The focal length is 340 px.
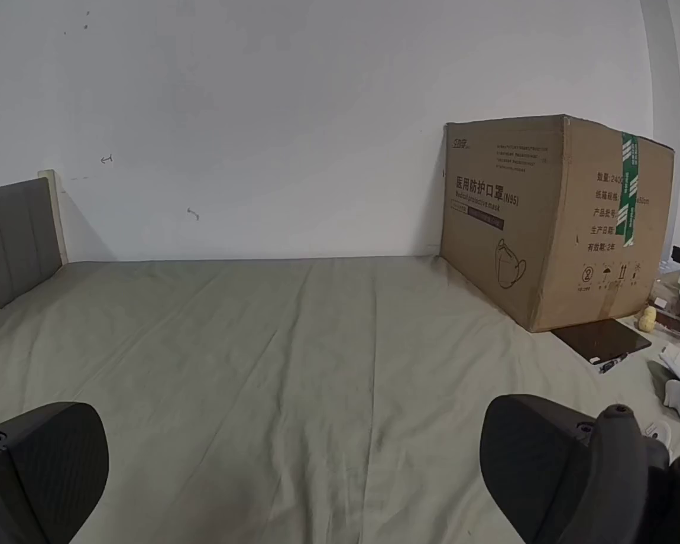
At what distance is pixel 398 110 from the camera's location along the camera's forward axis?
1.09 metres

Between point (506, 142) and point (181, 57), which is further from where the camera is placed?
point (181, 57)

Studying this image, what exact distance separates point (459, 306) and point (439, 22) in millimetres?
995

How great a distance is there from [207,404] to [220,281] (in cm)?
53.3

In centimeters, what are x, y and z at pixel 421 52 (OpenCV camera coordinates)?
(32.1, -77.0, 102.0)

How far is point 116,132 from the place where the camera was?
95.5 centimetres

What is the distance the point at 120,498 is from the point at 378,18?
4.591 ft

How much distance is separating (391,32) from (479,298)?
3.045 feet

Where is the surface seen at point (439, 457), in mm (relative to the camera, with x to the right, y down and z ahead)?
(142, 254, 412)

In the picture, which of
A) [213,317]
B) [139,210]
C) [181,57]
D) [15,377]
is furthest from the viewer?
[139,210]

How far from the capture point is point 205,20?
87.0 cm

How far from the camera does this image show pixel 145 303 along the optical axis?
786 millimetres

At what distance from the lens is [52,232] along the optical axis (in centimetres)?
95.1

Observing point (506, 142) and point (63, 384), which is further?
point (506, 142)

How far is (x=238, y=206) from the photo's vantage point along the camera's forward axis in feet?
3.69

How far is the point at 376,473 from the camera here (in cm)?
38.8

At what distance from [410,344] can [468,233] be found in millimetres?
534

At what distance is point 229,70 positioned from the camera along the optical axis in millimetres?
955

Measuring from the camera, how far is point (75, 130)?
915 mm

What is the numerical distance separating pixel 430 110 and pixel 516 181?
19.48 inches

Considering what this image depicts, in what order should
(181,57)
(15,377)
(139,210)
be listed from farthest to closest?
1. (139,210)
2. (181,57)
3. (15,377)

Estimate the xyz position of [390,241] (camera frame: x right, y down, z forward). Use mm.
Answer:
(191, -112, 1258)

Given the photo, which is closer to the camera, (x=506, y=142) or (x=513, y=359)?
(x=513, y=359)
